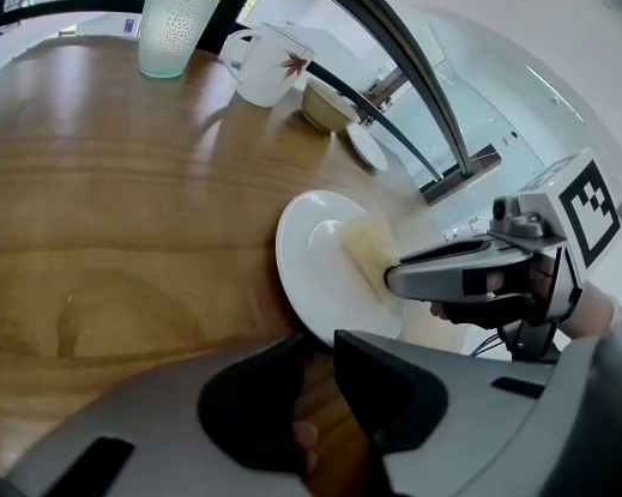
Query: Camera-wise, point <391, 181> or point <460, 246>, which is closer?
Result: Point <460, 246>
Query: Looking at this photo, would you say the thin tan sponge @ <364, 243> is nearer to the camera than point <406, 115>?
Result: Yes
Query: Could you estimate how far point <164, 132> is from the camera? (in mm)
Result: 107 millimeters
